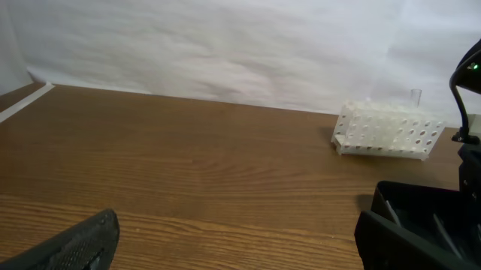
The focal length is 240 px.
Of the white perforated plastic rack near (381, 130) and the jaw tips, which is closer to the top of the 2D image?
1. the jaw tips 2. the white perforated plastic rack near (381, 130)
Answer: 2
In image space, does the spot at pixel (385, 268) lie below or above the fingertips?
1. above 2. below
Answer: 2
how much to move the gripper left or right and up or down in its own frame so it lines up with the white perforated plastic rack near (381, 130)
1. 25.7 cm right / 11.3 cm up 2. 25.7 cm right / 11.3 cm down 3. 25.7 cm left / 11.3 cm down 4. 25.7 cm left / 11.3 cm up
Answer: 2
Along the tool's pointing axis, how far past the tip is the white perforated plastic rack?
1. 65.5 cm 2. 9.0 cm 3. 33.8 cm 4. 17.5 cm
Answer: 3
